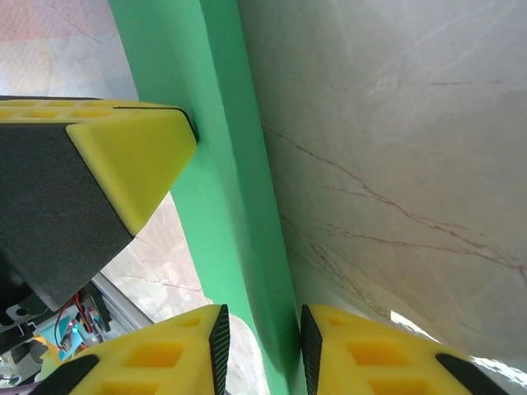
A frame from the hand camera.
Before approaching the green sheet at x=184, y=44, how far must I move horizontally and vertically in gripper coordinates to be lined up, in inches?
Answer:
Left by 1.0 in and up by 2.8 in
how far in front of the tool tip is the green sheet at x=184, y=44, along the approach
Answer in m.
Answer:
0.038 m
